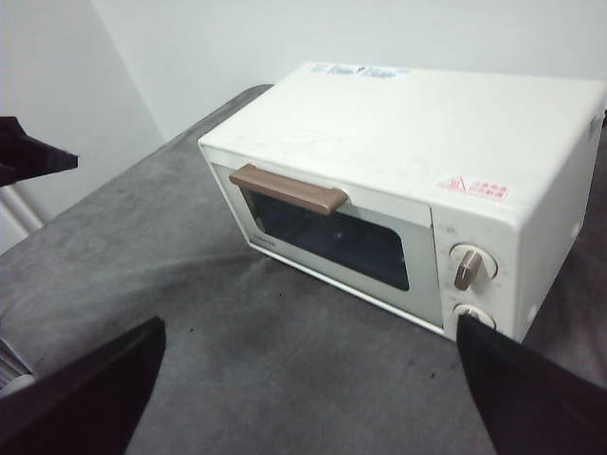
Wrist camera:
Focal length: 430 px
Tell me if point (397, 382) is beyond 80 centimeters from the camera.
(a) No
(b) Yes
a
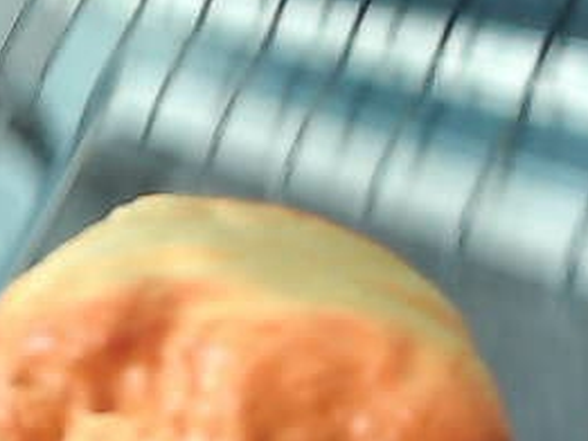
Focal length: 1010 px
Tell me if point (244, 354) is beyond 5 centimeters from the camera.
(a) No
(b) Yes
b
